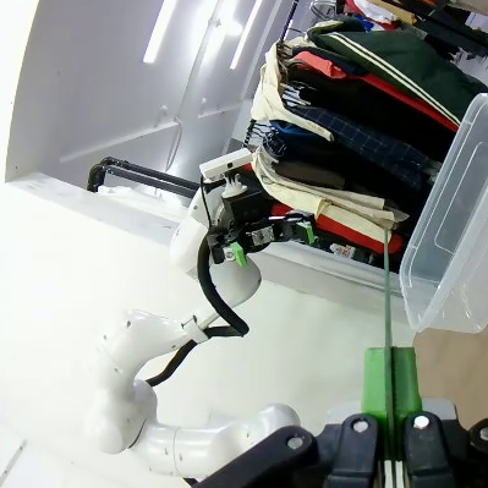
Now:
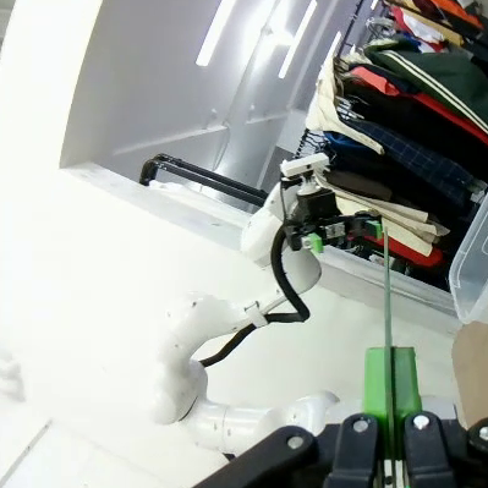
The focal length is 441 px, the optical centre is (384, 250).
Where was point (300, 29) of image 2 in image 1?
[250, 19]
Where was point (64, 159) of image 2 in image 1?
[9, 172]
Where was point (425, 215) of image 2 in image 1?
[381, 202]
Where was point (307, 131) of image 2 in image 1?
[253, 122]
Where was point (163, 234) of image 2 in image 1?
[113, 241]
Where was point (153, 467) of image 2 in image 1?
[130, 480]
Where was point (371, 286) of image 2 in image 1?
[332, 279]
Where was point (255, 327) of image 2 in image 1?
[195, 343]
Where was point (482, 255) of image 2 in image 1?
[434, 248]
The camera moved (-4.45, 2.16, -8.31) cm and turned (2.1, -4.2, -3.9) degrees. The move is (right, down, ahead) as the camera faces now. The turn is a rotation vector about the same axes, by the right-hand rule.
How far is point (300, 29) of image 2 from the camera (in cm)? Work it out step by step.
Match in image 1: (250, 19)
Lens distortion: too large to triangulate
Estimated depth ≈ 492.6 cm
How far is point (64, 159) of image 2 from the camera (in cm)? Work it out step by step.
Match in image 1: (9, 172)
Lens distortion: too large to triangulate
Estimated depth ≈ 175.7 cm
